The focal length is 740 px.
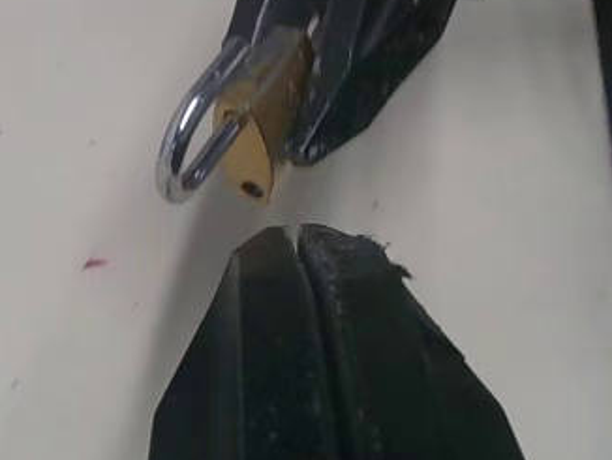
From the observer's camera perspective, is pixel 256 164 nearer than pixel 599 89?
Yes

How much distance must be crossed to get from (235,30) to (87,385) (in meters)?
0.103

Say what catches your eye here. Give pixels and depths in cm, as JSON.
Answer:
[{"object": "padlock", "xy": [260, 117], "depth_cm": 12.3}]

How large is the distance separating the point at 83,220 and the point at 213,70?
4.57 inches

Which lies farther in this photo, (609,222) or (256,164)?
(609,222)

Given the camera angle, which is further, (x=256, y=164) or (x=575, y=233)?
(x=575, y=233)

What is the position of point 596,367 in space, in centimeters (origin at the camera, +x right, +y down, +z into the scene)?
(7.6, 3.6, 20.5)

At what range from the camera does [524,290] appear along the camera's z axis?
222mm

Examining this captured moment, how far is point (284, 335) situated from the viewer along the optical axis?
2.81 inches

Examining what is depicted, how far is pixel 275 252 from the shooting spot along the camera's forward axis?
0.274ft

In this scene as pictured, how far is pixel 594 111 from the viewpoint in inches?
10.99

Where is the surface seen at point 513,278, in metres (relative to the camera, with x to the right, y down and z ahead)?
(0.060, 0.014, 0.224)

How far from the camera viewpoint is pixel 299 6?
14.9 centimetres

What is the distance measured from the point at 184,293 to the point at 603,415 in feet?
0.374

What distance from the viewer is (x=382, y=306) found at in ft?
0.246

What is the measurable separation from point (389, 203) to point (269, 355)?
17.5cm

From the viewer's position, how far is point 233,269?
8.2 centimetres

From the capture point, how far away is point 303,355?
0.229 ft
